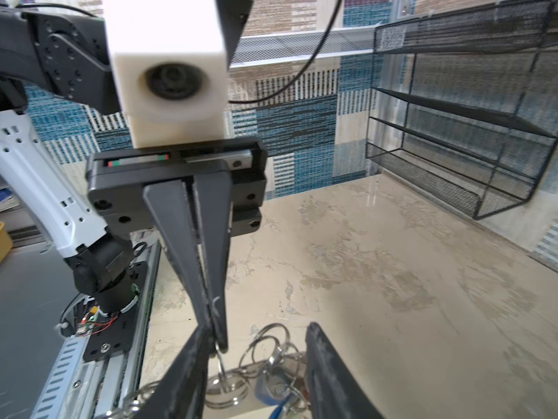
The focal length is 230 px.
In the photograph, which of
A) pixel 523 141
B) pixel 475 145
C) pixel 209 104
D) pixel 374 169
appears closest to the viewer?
pixel 209 104

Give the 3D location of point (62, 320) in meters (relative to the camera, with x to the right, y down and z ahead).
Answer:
(-0.400, 0.191, 0.402)

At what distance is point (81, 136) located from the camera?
0.547m

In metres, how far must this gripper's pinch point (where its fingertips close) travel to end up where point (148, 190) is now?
0.083

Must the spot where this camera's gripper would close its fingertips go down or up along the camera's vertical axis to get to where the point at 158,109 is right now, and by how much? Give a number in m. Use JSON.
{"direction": "up", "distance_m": 0.082}

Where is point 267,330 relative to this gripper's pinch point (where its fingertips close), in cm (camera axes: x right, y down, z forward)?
(-1.1, 13.2, 28.6)

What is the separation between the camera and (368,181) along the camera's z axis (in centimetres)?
77.4

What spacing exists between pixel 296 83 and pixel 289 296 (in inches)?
20.61

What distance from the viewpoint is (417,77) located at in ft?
2.115

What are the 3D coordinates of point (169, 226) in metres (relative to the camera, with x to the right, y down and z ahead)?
(-0.053, 0.007, 0.110)

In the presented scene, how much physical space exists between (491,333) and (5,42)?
0.644 meters

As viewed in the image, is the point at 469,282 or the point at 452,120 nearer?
the point at 469,282

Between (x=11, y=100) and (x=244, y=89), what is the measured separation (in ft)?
1.505

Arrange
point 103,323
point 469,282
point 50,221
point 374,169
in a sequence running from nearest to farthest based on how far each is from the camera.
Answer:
point 50,221 → point 103,323 → point 469,282 → point 374,169

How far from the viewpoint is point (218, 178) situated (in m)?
0.124

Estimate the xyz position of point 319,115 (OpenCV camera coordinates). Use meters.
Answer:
(0.117, -0.265, 0.721)

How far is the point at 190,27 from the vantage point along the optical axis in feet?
0.202

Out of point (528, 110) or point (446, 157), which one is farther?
point (446, 157)

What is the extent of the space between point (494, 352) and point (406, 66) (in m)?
0.625

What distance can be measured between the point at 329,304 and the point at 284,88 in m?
0.499

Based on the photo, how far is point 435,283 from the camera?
447mm

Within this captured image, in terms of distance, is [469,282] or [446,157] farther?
[446,157]

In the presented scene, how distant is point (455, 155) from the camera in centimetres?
60.7

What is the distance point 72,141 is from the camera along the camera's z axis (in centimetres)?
54.6

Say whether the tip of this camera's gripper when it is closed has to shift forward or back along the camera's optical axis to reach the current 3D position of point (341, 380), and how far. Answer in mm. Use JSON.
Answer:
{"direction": "back", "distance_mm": 25}

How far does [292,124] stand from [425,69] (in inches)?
13.68

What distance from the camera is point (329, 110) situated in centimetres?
72.5
